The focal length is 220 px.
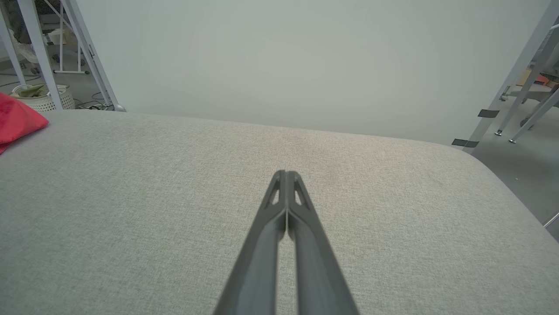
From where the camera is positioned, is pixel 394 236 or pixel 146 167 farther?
pixel 146 167

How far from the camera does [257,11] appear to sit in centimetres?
50.9

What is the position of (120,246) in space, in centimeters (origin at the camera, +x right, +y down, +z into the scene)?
(-17.0, 9.7, 22.4)

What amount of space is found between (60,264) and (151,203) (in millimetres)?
102

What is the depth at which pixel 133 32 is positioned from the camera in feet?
2.005

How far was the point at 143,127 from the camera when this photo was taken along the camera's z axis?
0.428 meters

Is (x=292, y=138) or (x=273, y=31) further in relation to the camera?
(x=273, y=31)

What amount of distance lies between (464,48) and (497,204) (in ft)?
1.168

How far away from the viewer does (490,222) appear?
0.894 ft

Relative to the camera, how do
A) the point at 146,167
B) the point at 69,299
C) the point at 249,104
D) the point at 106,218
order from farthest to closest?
the point at 249,104 → the point at 146,167 → the point at 106,218 → the point at 69,299

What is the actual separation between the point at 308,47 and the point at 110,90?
716mm

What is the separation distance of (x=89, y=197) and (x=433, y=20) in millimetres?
694

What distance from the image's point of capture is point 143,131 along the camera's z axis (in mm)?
410

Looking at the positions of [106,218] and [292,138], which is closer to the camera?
[106,218]

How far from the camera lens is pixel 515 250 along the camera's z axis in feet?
0.791

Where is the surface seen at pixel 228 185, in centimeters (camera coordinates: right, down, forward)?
(-7.0, 4.1, 29.7)

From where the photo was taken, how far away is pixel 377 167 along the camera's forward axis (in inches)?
13.79

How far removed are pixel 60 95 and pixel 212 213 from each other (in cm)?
149.4

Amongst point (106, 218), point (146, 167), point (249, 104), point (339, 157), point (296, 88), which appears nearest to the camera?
point (106, 218)

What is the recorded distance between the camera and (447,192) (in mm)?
313

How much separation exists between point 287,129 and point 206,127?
0.551ft

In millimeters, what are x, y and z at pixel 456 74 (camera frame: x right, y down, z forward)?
(419, -194, 489)

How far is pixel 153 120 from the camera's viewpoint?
460 mm
